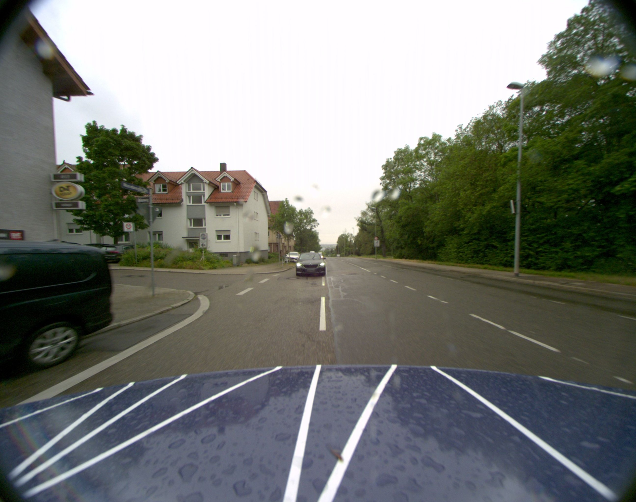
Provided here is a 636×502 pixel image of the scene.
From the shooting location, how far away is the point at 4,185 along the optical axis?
708cm

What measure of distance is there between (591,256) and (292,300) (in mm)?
16109

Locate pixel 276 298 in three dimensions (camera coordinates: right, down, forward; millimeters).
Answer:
(-1576, 1641, 8167)

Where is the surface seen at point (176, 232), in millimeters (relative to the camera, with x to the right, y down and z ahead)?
(-15902, -2319, 24813)

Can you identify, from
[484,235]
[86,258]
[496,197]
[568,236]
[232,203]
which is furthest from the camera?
[232,203]

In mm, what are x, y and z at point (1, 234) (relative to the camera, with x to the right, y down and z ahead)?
(-9861, -573, 6935)

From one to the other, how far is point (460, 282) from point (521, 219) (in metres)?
9.49

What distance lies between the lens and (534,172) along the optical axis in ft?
37.9

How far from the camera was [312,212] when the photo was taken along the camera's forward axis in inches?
1691

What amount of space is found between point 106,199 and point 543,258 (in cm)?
3260

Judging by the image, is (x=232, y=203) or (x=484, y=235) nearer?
(x=484, y=235)

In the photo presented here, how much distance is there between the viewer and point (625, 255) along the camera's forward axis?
34.6 feet

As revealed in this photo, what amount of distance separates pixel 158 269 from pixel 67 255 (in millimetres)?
14825

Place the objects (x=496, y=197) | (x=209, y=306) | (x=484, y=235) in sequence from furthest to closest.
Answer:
(x=484, y=235) → (x=496, y=197) → (x=209, y=306)

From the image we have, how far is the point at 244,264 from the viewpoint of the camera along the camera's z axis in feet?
81.1

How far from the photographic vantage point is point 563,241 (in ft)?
41.3

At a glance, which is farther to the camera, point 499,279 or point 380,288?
point 499,279

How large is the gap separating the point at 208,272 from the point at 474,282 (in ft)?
51.5

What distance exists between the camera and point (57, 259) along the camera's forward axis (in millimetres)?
3378

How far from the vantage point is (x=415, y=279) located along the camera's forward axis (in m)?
10.3

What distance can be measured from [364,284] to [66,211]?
11.6 meters

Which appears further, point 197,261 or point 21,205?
point 197,261

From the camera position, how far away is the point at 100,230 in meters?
21.3
